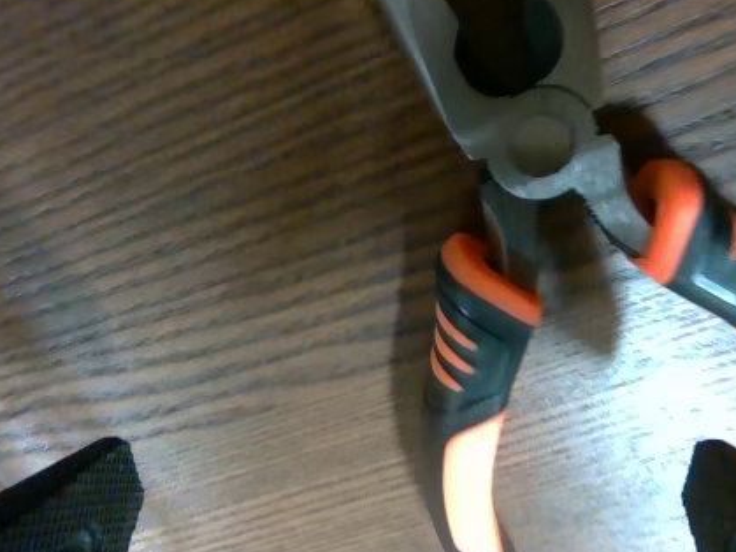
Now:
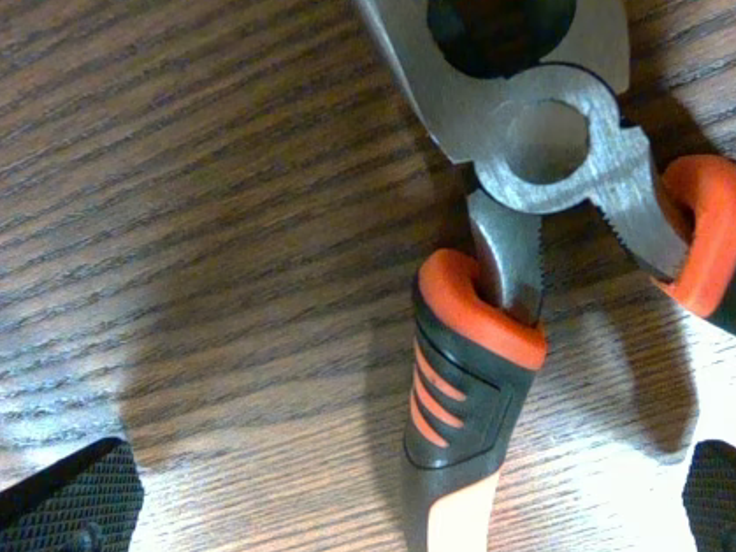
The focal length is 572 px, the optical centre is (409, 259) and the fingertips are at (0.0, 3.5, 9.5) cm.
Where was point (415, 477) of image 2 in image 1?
[432, 421]
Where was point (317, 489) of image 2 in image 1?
[347, 443]
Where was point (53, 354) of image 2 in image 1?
[137, 317]
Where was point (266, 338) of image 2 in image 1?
[313, 306]
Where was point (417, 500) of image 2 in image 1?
[433, 441]
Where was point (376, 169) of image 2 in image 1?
[410, 169]
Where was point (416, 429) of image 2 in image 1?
[435, 377]
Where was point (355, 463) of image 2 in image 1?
[381, 420]
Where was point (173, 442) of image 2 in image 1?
[228, 397]
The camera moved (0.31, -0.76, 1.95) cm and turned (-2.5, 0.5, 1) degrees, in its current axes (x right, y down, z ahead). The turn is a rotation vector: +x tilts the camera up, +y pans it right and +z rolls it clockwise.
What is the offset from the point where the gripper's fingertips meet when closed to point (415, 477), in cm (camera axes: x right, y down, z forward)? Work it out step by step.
Same point in image 1: (432, 421)
Lens distortion: small
With the camera's turn undone = (432, 421) rotated by (2.5, -0.5, -1) degrees = (429, 394)
Shift in y = 394 - 477 = -83 px
Pixels from centre = 394 - 259 = 135 px
Depth = (focal length * move down - pixels from centre * move ahead) / shift = (572 * (-0.76) - 135 * 1.95) / (-83) = (-434.72 - 263.25) / (-83) = -697.97 / (-83) = 8.4 cm
Right of the camera = (x - centre x) * depth / focal length = (415 - 409) * 8.4 / 572 = 0.1 cm
Down from the camera = (y - centre y) * depth / focal length = (477 - 259) * 8.4 / 572 = 3.2 cm
Offset = (right, down, depth) - fingertips = (0.1, 3.2, 8.4) - (0.0, 3.5, 9.5) = (0.1, -0.3, -1.1) cm
Between the fingers? yes
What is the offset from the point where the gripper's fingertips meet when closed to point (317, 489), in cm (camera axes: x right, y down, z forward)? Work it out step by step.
Same point in image 1: (347, 443)
Lens distortion: small
With the camera's turn undone = (347, 443) rotated by (2.5, -0.5, -1) degrees = (346, 417)
Shift in y = 417 - 489 = -72 px
Pixels from centre = 417 - 259 = 158 px
Depth = (focal length * move down - pixels from centre * move ahead) / shift = (572 * (-0.76) - 158 * 1.95) / (-72) = (-434.72 - 308.1) / (-72) = -742.82 / (-72) = 10.3 cm
Right of the camera = (x - centre x) * depth / focal length = (317 - 409) * 10.3 / 572 = -1.7 cm
Down from the camera = (y - centre y) * depth / focal length = (489 - 259) * 10.3 / 572 = 4.1 cm
Offset = (right, down, depth) - fingertips = (-1.7, 4.1, 10.3) - (0.0, 3.5, 9.5) = (-1.7, 0.6, 0.8) cm
Between the fingers? yes
